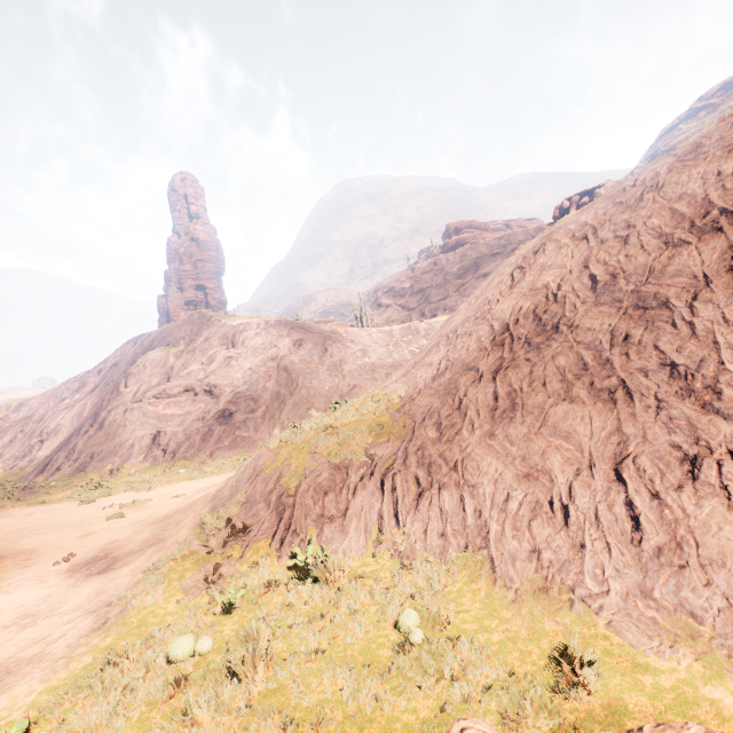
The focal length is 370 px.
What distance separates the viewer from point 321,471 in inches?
344

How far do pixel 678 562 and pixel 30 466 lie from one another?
139 feet

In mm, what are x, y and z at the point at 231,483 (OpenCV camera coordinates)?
(-4435, 3869, 12078)

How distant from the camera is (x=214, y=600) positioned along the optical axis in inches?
251

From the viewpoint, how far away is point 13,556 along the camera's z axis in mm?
10828

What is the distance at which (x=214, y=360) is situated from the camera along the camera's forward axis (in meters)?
26.7

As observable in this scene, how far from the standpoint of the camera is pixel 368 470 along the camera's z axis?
8281mm

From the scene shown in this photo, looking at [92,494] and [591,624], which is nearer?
[591,624]

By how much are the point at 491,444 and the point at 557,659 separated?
3549 millimetres

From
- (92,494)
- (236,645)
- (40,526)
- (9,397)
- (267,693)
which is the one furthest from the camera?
(9,397)

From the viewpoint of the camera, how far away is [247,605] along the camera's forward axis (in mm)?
6168

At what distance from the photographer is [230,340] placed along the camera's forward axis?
27734 mm

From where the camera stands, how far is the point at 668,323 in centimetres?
654

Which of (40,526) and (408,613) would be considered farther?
(40,526)

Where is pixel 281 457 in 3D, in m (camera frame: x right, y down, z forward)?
(-2.36, 2.52, 10.16)

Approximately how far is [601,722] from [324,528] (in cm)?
535

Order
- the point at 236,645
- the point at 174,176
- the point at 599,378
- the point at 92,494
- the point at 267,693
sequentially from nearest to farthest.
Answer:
the point at 267,693 < the point at 236,645 < the point at 599,378 < the point at 92,494 < the point at 174,176

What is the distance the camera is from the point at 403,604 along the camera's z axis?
18.0 ft

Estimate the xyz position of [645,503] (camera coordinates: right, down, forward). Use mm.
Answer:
(3825, 1877, 5027)

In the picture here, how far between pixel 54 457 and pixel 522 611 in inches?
1246

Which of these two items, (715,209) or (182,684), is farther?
(715,209)

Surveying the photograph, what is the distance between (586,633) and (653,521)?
1.70m

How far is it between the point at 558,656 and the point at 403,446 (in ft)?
15.8
